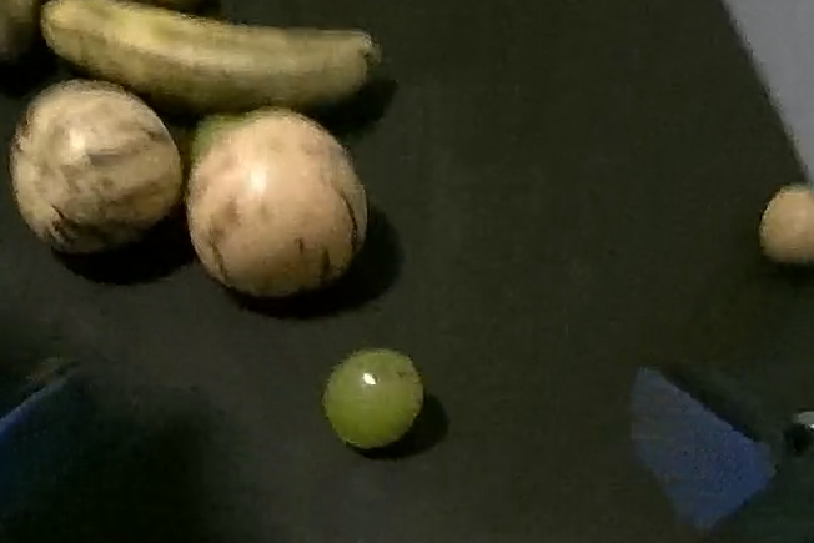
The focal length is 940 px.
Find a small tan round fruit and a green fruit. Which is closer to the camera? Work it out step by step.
Small tan round fruit: at (98, 172), depth: about 26.8 cm
Green fruit: at (375, 392), depth: about 23.7 cm
Compare the depths: 23.7 < 26.8
Closer: green fruit
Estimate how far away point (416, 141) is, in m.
0.340
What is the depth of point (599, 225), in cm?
31.2
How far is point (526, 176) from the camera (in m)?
0.328
